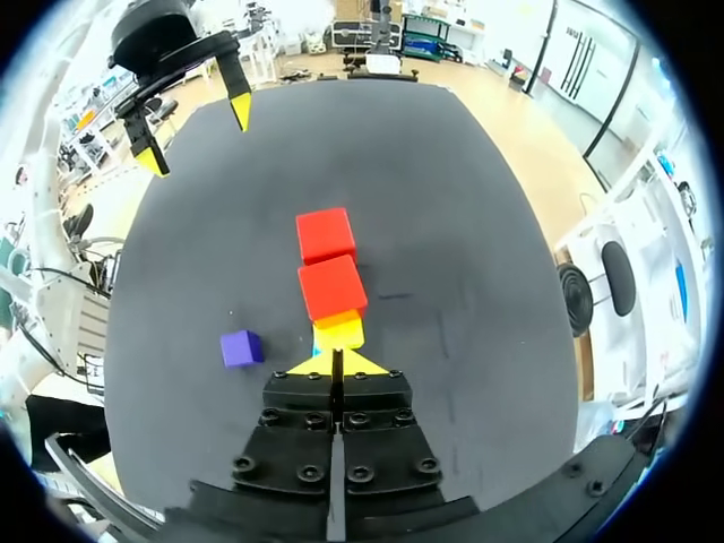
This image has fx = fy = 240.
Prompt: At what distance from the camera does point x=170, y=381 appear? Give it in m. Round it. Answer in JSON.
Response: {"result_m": 0.20}

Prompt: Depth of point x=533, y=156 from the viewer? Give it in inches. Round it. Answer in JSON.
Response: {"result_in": 59}

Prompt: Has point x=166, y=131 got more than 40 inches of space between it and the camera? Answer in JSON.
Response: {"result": true}

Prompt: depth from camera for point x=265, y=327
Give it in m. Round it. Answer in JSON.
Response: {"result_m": 0.23}

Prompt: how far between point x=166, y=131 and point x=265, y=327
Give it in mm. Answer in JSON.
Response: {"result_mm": 2863}

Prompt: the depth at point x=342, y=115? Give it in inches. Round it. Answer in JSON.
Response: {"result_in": 15}

